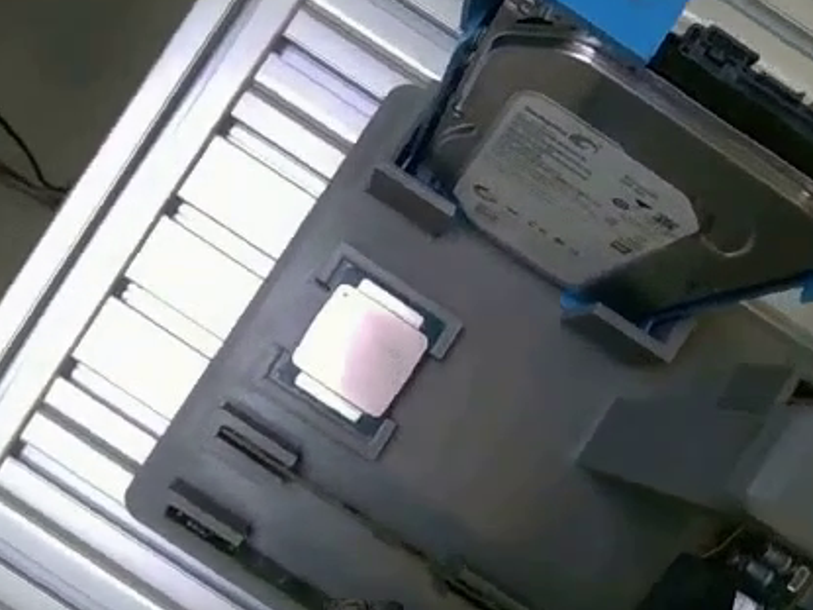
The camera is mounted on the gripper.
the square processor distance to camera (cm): 29.5
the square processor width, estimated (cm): 4.3
